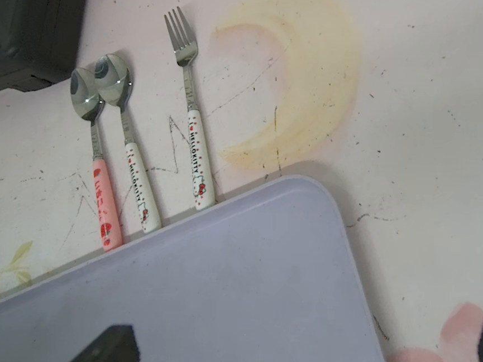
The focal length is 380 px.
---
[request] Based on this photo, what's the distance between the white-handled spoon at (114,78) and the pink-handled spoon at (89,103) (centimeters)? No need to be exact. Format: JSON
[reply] {"answer_cm": 4}
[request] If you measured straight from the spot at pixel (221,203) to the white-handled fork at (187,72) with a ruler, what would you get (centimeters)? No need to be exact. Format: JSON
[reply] {"answer_cm": 12}
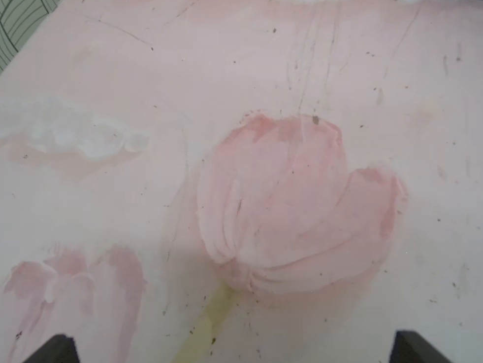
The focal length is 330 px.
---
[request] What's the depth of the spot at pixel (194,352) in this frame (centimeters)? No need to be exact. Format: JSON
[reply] {"answer_cm": 16}
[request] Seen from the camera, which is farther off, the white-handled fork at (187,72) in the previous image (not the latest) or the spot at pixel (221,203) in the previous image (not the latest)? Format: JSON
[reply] {"answer": "white-handled fork at (187,72) in the previous image (not the latest)"}
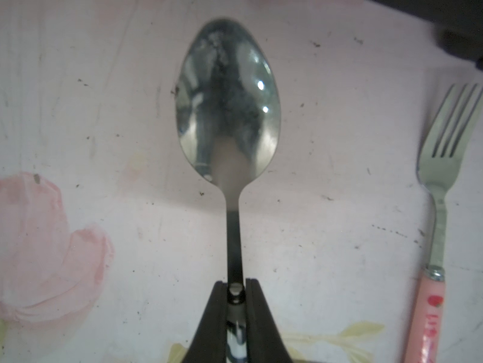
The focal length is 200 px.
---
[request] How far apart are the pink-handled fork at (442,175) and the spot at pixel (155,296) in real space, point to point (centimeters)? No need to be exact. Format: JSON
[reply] {"answer_cm": 19}
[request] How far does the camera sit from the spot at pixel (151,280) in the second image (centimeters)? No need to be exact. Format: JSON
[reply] {"answer_cm": 18}
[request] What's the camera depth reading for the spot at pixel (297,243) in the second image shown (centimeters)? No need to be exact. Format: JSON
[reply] {"answer_cm": 18}
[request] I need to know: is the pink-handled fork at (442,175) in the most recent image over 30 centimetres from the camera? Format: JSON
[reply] {"answer": false}
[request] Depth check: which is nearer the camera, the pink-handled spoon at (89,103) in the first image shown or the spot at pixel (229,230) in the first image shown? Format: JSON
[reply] {"answer": "spot at pixel (229,230) in the first image shown"}
